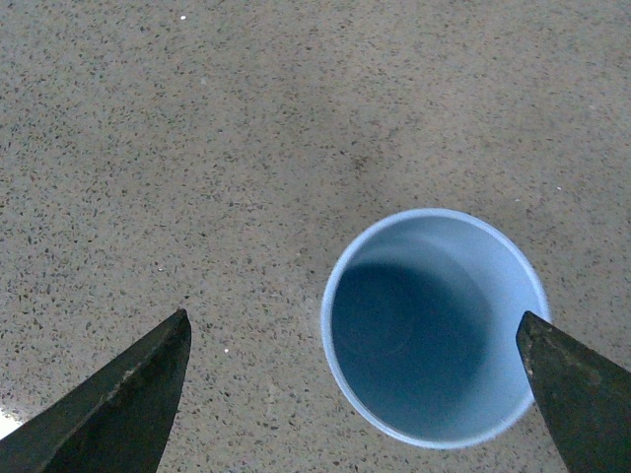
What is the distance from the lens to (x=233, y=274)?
226 mm

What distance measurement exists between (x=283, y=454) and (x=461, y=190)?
186 mm

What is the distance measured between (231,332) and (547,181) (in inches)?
8.62

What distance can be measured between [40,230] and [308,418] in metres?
0.185

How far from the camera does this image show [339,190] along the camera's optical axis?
9.51 inches

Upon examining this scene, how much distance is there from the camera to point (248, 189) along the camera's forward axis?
0.238 meters

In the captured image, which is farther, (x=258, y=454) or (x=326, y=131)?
(x=326, y=131)

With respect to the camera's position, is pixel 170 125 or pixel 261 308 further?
pixel 170 125

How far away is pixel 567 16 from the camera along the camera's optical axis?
28.5 centimetres

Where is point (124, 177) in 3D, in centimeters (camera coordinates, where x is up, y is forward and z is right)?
(3.9, 23.5, -11.4)

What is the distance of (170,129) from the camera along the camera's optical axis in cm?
24.4

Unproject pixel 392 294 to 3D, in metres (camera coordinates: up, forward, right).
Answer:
(-0.030, 0.225, 0.044)

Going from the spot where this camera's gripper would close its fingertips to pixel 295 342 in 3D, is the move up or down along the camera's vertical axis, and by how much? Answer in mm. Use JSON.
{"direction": "down", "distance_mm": 35}

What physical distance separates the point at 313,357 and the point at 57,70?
0.240 meters

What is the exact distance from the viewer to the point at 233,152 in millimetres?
243

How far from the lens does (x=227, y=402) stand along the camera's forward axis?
210 millimetres

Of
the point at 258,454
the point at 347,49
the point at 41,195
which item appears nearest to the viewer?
the point at 258,454

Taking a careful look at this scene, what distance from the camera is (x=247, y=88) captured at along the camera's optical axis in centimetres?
25.3

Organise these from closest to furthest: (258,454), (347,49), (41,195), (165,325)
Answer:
(165,325) < (258,454) < (41,195) < (347,49)

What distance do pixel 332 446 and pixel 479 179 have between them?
0.595 feet

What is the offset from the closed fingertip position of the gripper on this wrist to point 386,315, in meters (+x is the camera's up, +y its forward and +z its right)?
(-0.020, 0.122, 0.032)

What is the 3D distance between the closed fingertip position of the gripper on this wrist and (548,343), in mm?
46

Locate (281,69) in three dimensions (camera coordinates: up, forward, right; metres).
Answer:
(0.114, 0.258, -0.022)

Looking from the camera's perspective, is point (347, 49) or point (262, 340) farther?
point (347, 49)

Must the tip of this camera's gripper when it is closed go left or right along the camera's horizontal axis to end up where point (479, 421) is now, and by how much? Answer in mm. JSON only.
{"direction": "right", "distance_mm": 43}

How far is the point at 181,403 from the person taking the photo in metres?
0.209

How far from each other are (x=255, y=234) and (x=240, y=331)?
0.186 ft
